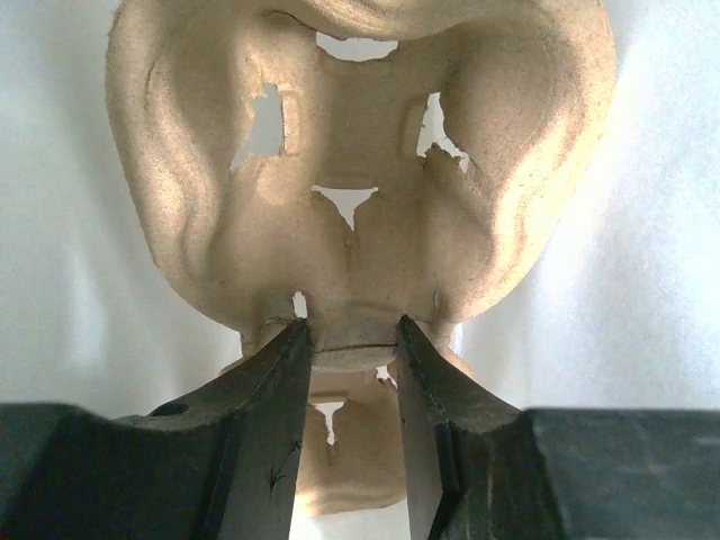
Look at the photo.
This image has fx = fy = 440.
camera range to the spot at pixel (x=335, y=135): 0.13 m
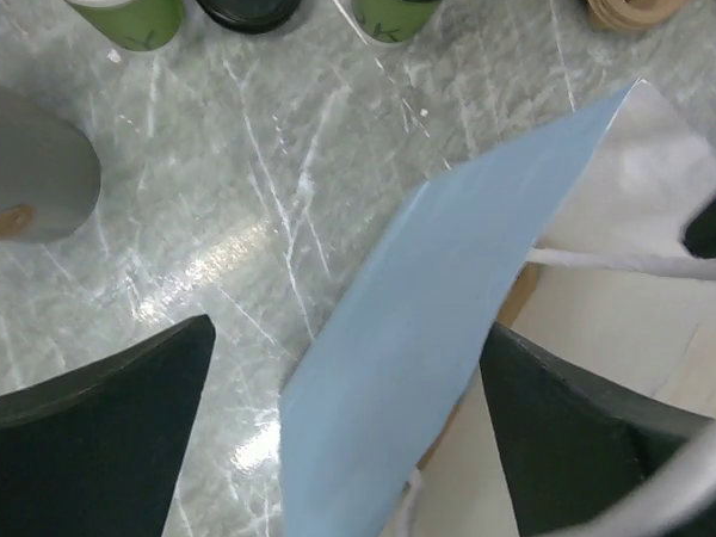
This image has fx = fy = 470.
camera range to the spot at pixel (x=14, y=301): 0.37 m
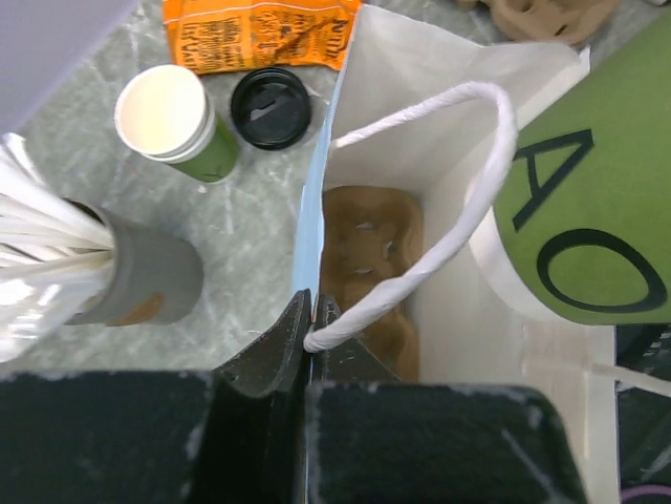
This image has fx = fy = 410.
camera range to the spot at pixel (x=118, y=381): 0.03 m
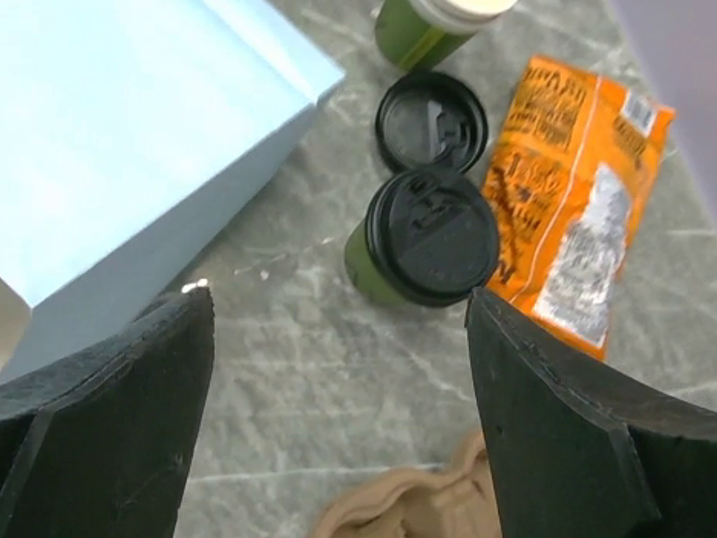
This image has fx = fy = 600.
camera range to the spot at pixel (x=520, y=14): 0.58 m
